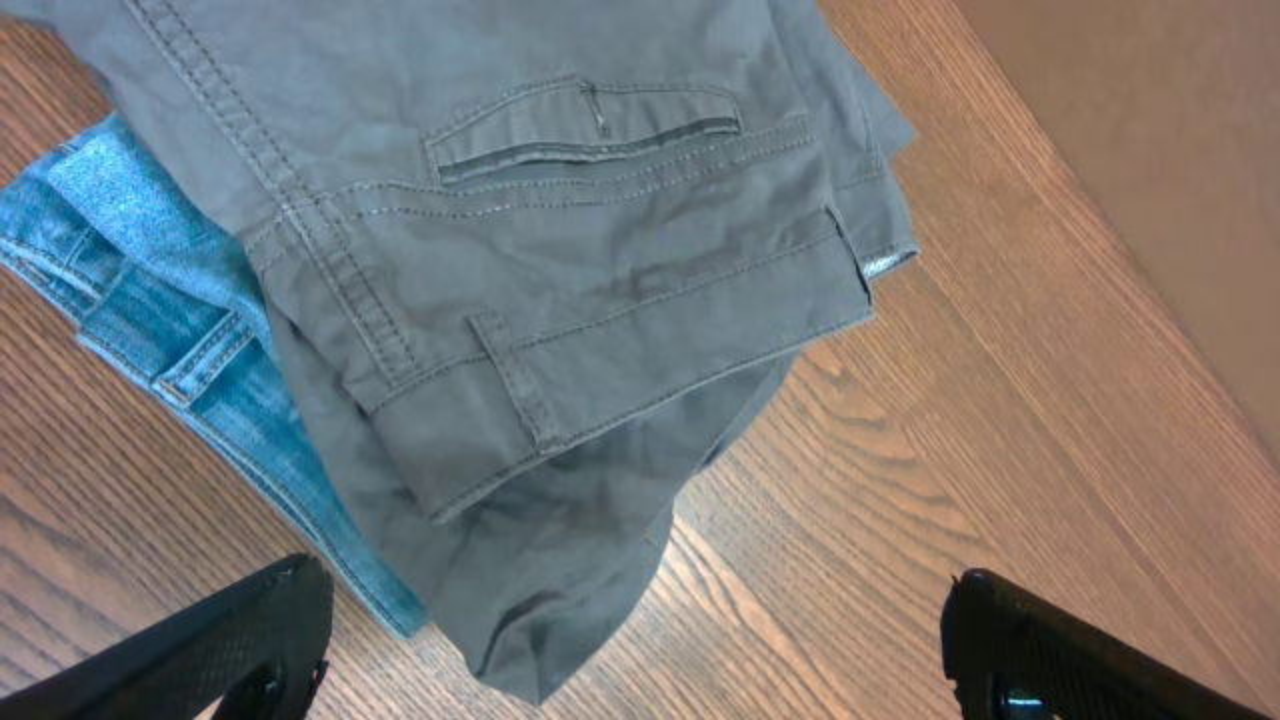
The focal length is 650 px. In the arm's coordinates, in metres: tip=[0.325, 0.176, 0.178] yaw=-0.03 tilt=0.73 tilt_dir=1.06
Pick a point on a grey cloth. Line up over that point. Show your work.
Grey cloth: at (557, 197)
Where the gripper would land: (494, 531)
Offset right in the picture ≈ 0.016 m
Offset up in the picture ≈ 0.111 m
Picture right, in the arm's axes = (cos(yaw), sin(yaw)) = (cos(-0.03), sin(-0.03)) = (1.000, -0.030)
Picture up, in the arm's axes = (-sin(yaw), cos(yaw)) = (0.030, 1.000)
Move = offset right × picture right + offset up × picture up = 0.016 × (1.000, -0.030) + 0.111 × (0.030, 1.000) = (0.019, 0.111) m
Target = tip + move = (0.325, 0.176) + (0.019, 0.111) = (0.344, 0.287) m
Length of the move = √(0.019² + 0.111²) = 0.113 m
Lined up before moving (within 0.02 m)? 0.113 ≥ 0.02, so no
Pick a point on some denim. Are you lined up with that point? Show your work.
Denim: at (135, 267)
Where the gripper would land: (494, 531)
Offset right in the picture ≈ -0.110 m
Offset up in the picture ≈ 0.080 m
Picture right, in the arm's axes = (cos(yaw), sin(yaw)) = (cos(-0.03), sin(-0.03)) = (1.000, -0.030)
Picture up, in the arm's axes = (-sin(yaw), cos(yaw)) = (0.030, 1.000)
Move = offset right × picture right + offset up × picture up = -0.110 × (1.000, -0.030) + 0.080 × (0.030, 1.000) = (-0.108, 0.083) m
Target = tip + move = (0.325, 0.176) + (-0.108, 0.083) = (0.217, 0.259) m
Length of the move = √((-0.108)² + 0.083²) = 0.136 m
Lined up (within 0.02 m)? 0.136 ≥ 0.02, so no
